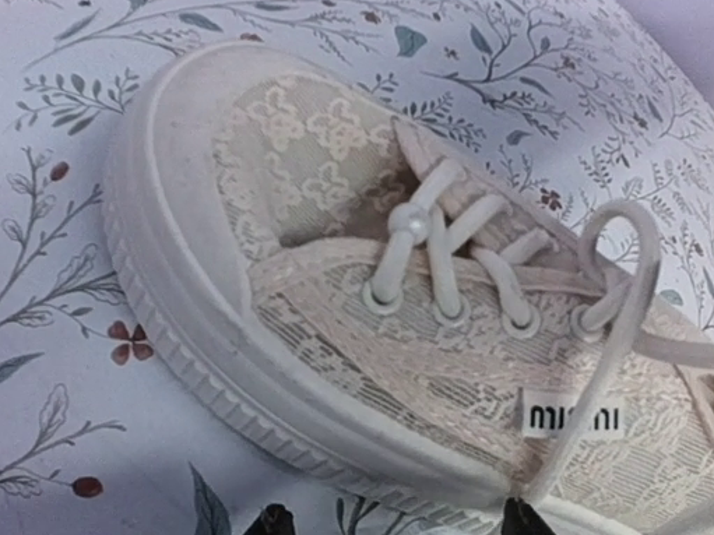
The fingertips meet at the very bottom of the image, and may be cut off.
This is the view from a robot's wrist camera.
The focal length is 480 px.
Query: Based on this wrist cam shot, is the small white label left of where the TCP is now?
Result: No
Query: Please find the distance between the sneaker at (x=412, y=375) and the gripper's fingertips. In cm, please. No need to be exact. Digits only.
Result: 3
Query: Based on the wrist camera, what up or down move of the end effector aligns it with the small white label? In cm, please. No need to be exact.
Result: 2 up
